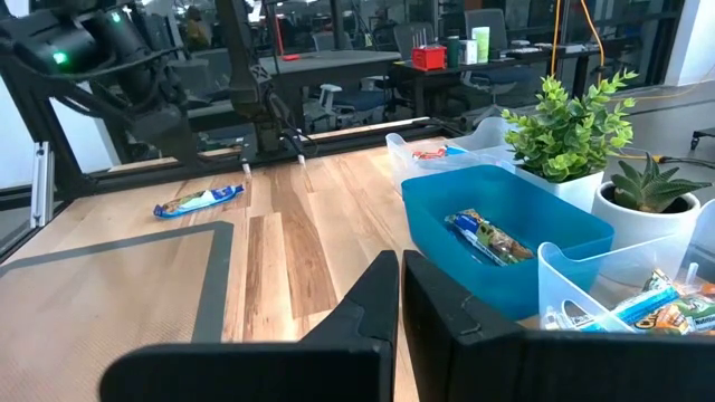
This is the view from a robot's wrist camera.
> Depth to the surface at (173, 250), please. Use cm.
45.8
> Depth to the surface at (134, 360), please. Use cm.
3.4
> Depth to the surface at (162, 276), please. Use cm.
40.8
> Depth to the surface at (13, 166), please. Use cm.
242.7
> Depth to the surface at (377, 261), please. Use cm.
9.3
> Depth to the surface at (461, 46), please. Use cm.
234.9
